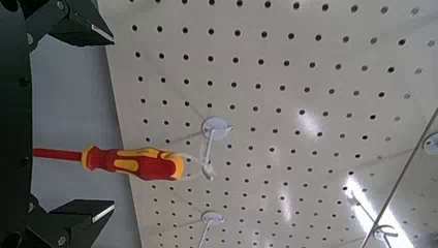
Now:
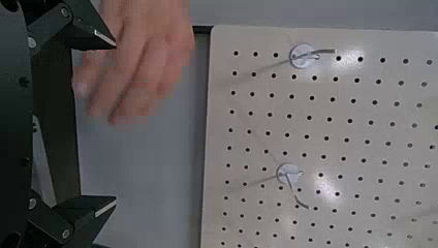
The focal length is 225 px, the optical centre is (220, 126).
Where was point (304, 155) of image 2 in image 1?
[232, 107]
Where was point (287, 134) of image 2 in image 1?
[210, 82]
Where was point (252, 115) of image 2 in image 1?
[164, 58]
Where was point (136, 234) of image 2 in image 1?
[71, 191]
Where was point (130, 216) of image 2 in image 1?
[60, 175]
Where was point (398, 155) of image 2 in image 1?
[342, 105]
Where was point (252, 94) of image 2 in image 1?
[160, 29]
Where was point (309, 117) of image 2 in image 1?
[235, 59]
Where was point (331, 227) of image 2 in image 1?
[265, 183]
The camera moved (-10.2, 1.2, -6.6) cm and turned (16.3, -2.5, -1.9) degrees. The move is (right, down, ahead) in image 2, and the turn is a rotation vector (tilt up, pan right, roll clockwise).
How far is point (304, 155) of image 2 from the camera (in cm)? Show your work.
In image 1: (232, 107)
Lens distortion: small
Corrected for the turn = (232, 107) rotated by (-16.3, 2.5, 1.9) degrees = (242, 172)
Shift in x = 242 − 304 = -62 px
Pixels from centre = 242 − 220 = 22 px
Depth = (focal length × move right − pixels from centre × move ahead) / shift = (225 × (-10.2) − 22 × (-6.6)) / (-62) = (-2295 − (-145.2)) / (-62) = -2149.8 / (-62) = 34.7 cm
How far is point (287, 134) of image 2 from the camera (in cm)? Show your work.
In image 1: (210, 82)
Lens distortion: small
Corrected for the turn = (210, 82) rotated by (-16.3, 2.5, 1.9) degrees = (220, 146)
Shift in x = 220 − 287 = -67 px
Pixels from centre = 220 − 220 = 0 px
Depth = (focal length × move right − pixels from centre × move ahead) / shift = (225 × (-10.2) − 0 × (-6.6)) / (-67) = (-2295 − 0) / (-67) = -2295 / (-67) = 34.3 cm
